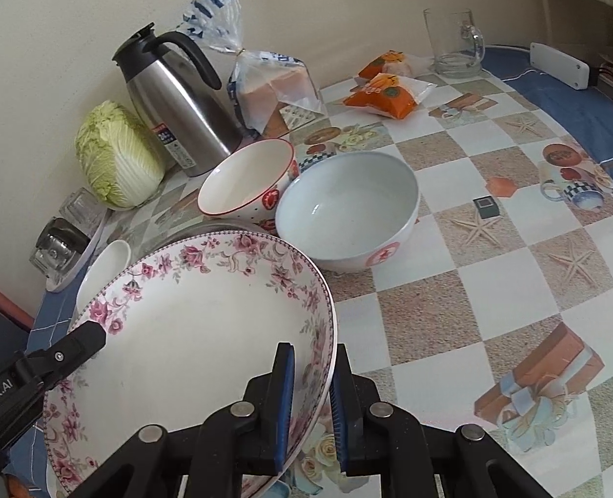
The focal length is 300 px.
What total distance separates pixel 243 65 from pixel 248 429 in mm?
450

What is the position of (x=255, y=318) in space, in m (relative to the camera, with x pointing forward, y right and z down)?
(0.169, -0.030, 0.040)

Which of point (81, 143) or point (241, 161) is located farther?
point (81, 143)

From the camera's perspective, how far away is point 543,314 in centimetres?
16.1

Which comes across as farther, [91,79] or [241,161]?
[91,79]

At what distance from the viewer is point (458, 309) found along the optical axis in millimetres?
193

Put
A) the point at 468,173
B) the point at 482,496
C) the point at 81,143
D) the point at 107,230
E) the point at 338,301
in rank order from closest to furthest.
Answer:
the point at 482,496 < the point at 338,301 < the point at 468,173 < the point at 81,143 < the point at 107,230

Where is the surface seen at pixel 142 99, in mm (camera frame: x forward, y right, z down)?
(389, -262, -247)

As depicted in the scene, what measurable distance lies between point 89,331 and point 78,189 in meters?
0.634

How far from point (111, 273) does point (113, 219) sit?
274 mm

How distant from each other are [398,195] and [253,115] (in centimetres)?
27.1

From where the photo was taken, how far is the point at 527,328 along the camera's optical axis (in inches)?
6.36

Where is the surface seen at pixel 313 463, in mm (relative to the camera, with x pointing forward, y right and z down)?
(165, 5, 144)

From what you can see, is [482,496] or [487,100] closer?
[482,496]

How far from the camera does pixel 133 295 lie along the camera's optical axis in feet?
0.632

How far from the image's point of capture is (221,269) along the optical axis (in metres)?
0.195

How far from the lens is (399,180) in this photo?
230 mm

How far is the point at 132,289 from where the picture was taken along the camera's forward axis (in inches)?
7.60

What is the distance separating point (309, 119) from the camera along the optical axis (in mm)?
440

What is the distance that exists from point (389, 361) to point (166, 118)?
1.496 ft

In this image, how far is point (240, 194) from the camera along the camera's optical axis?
0.355 meters

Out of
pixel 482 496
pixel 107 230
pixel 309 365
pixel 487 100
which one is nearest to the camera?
pixel 482 496

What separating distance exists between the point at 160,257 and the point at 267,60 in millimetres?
339
